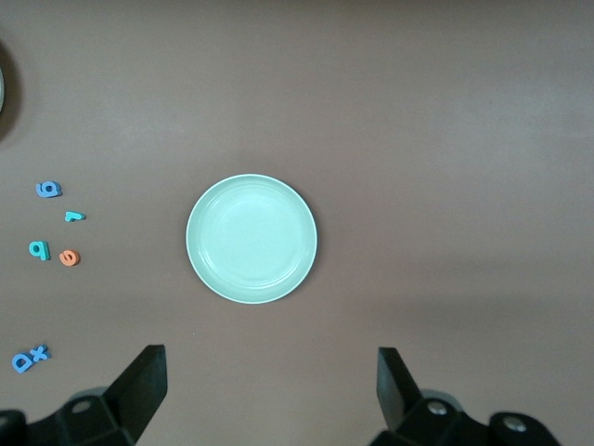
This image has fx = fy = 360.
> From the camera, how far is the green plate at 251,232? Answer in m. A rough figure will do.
0.57 metres
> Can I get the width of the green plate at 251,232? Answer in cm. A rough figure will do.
20 centimetres
